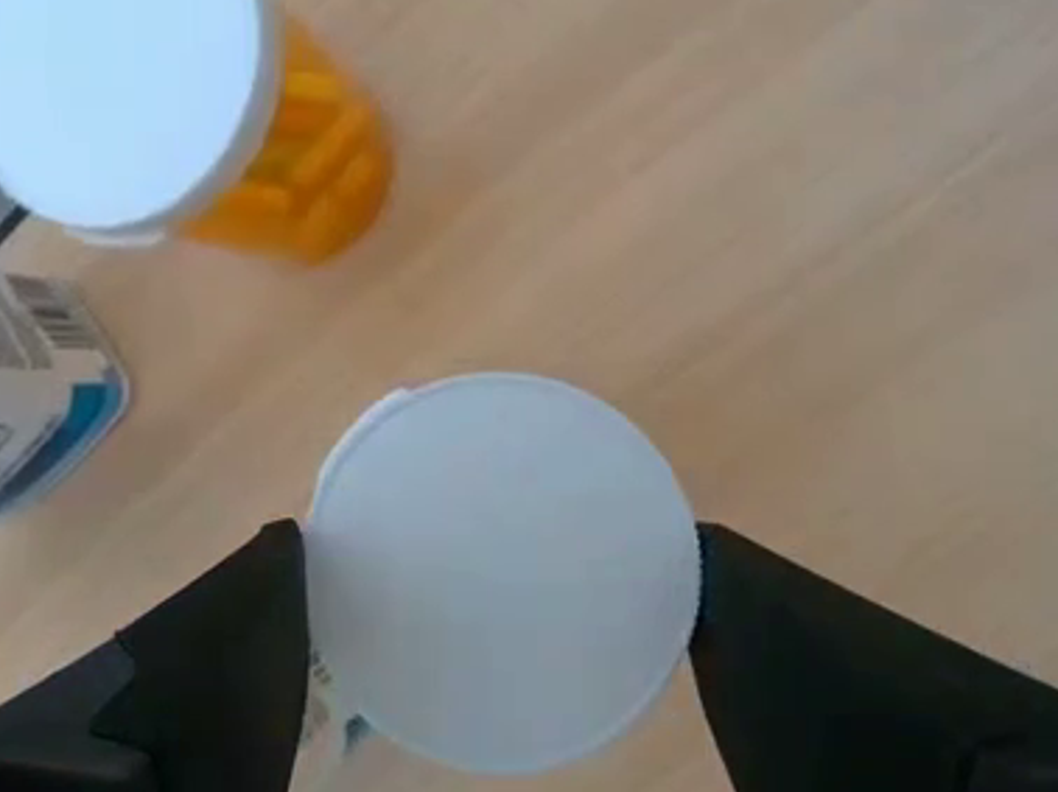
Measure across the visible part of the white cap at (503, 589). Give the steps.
Physical size ≈ 4.4 cm
Opposite edges: (503, 376), (503, 771)
Size in the image = 771 - 376 = 395 px
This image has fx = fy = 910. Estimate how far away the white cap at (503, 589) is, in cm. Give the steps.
Distance from the camera = focal length × physical size / size in the image = 910 × 4.4 / 395 = 10.1 cm
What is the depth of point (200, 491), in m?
0.18
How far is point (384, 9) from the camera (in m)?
0.17
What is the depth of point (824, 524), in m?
0.15
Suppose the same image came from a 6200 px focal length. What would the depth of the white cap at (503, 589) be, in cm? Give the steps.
Distance from the camera = focal length × physical size / size in the image = 6200 × 4.4 / 395 = 69.1 cm
